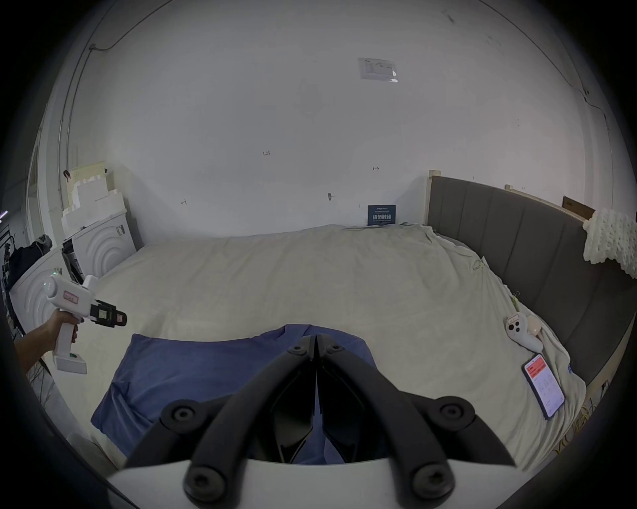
In the real scene, pixel <422, 205> and pixel <372, 110> are separated by 65.5 cm, point to point.
The distance between the lens and pixel <408, 156> is 93.9 cm.
The depth offset of pixel <422, 205> relative to pixel <477, 294> is 64.9 cm.
The distance separating pixel <172, 131> and pixel <212, 208> is roughly 65.6 cm.
The distance from pixel <408, 156> to pixel <407, 157> is 1.6 cm.
The distance between the lens and pixel <212, 208> is 108.1 cm.
The camera depth at pixel <172, 131> is 82.6 cm.
